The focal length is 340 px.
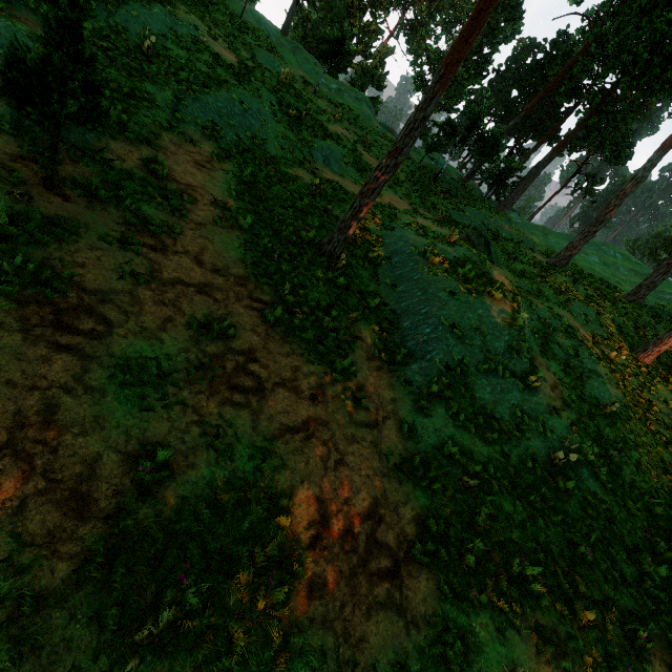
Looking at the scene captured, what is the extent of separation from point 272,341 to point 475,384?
20.9 feet

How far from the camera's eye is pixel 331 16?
4397cm

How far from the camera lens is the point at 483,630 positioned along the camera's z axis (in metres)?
5.85

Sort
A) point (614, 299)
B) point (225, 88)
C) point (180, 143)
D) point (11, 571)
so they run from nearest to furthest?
point (11, 571) < point (180, 143) < point (225, 88) < point (614, 299)

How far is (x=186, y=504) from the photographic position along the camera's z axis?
489 cm

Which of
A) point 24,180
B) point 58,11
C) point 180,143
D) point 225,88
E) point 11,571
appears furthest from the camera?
point 225,88

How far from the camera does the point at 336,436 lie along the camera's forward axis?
24.4 feet

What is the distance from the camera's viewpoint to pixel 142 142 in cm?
1085

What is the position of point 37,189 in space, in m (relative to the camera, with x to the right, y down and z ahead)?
(-6.37, -3.12, 7.17)

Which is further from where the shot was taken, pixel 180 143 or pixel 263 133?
pixel 263 133

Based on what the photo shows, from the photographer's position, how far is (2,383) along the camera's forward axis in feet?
15.1

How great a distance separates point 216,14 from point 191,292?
2622 centimetres

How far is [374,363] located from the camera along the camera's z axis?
9922 mm

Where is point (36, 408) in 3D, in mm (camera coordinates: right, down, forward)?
(-4144, 1009, 4645)

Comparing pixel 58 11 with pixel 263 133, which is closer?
pixel 58 11

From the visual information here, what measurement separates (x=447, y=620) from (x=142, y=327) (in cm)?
765

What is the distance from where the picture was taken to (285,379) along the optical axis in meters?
7.77

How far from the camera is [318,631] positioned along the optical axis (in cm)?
484

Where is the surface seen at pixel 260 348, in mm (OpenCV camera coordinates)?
(-1788, 287, 8000)

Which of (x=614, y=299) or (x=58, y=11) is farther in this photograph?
(x=614, y=299)

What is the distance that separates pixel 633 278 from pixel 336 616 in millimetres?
47486

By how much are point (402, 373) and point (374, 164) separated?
1990 cm

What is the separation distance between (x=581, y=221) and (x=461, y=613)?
93.2m
